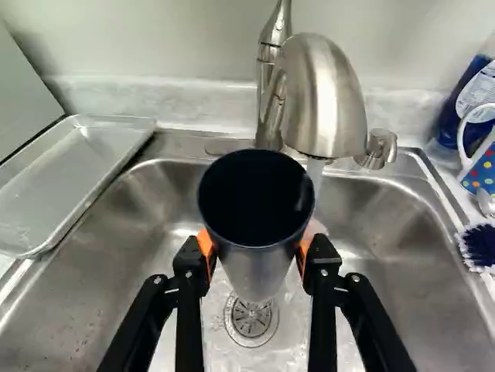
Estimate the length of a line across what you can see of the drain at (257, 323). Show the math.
Physical span ≈ 10.8 cm
Opposite edges: (223, 316), (276, 327)
Apparent span = √((276 − 223)² + (327 − 316)²) = 54 px
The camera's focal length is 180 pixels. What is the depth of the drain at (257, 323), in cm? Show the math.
Depth = focal length × physical span / apparent span = 180 × 10.8 / 54 = 36.0 cm
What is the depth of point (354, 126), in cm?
10.1
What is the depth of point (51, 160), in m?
0.351
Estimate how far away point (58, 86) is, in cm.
40.1
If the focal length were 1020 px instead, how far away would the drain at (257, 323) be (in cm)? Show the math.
Depth = focal length × physical span / apparent span = 1020 × 10.8 / 54 = 204.0 cm
